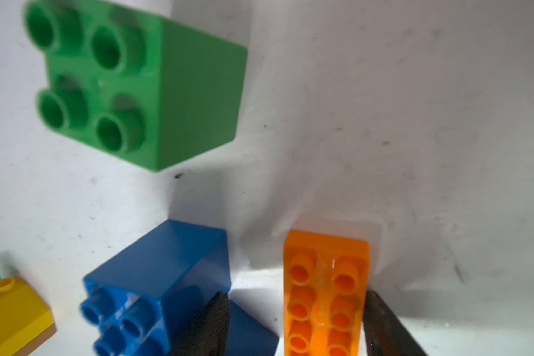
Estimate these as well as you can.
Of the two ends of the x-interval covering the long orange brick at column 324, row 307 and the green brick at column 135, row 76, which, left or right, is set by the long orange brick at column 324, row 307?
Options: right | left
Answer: right
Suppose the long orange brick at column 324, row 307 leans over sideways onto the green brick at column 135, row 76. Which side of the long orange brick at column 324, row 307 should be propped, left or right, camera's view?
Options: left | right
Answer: left
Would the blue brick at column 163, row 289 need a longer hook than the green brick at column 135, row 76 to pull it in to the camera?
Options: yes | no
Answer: yes
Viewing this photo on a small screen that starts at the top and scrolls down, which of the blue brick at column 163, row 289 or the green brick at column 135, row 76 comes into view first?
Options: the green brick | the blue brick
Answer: the green brick
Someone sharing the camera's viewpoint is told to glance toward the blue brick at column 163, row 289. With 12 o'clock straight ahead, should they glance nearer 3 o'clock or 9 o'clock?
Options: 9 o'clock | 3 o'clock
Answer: 9 o'clock
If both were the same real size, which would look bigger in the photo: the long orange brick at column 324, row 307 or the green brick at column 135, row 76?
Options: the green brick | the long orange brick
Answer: the green brick
